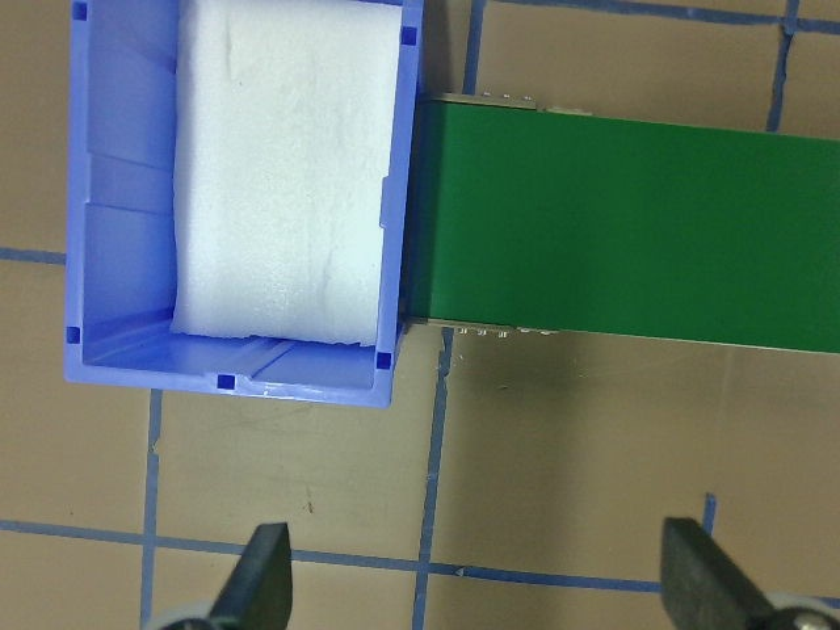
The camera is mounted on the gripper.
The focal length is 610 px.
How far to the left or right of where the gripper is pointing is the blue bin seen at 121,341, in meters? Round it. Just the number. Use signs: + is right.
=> -0.22
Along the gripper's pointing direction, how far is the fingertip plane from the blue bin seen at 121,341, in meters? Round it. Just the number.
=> 0.25
